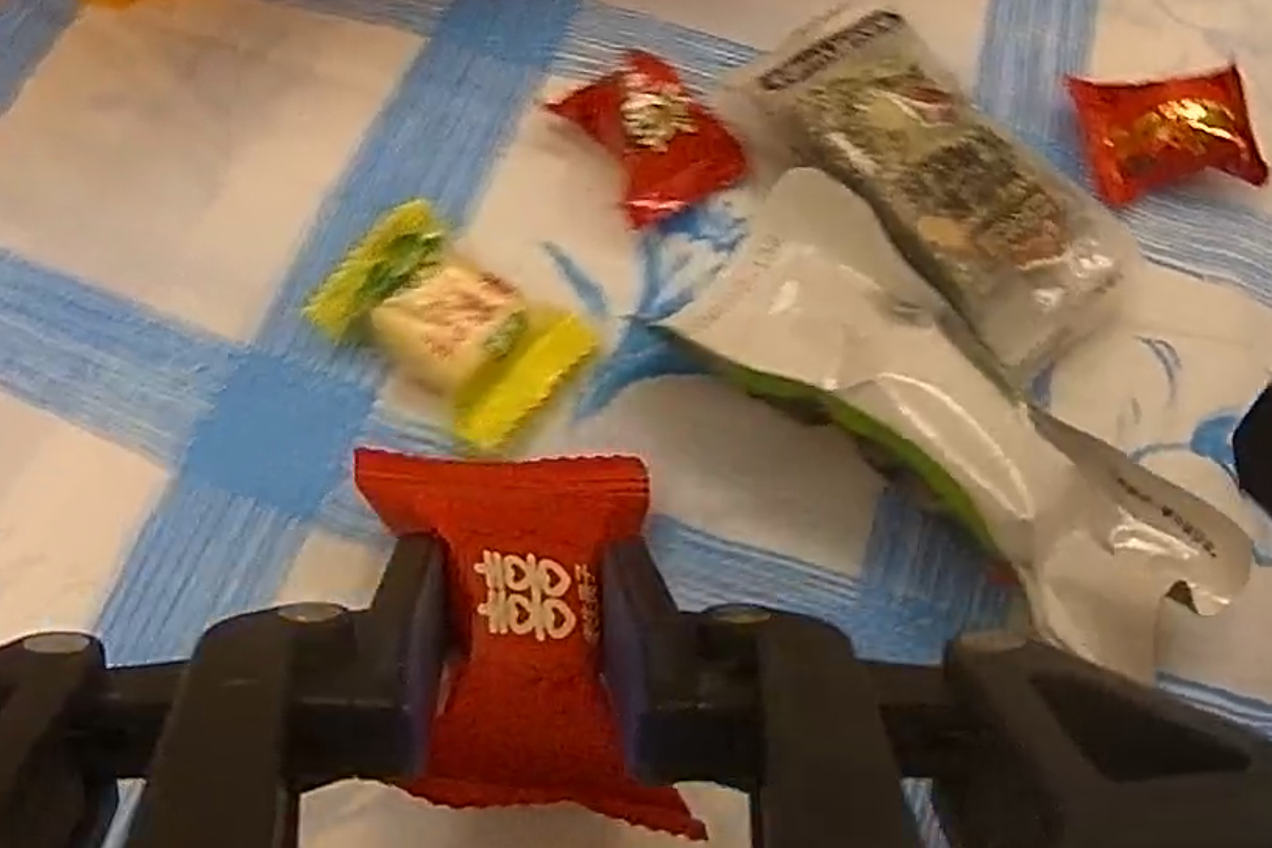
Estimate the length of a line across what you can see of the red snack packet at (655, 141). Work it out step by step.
Real size: about 3.1 cm
Edges: (608, 74), (697, 201)
Size in the image = sqrt((697 - 608)^2 + (201 - 74)^2) = 155 px
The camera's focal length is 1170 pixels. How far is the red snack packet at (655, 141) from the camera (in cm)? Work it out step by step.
Distance = focal length * real size / size in the image = 1170 * 3.1 / 155 = 23.4 cm
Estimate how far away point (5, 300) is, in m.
0.227
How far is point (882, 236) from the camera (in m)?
0.211
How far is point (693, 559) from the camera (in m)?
0.194
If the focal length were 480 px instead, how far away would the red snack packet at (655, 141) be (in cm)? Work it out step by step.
Distance = focal length * real size / size in the image = 480 * 3.1 / 155 = 9.6 cm
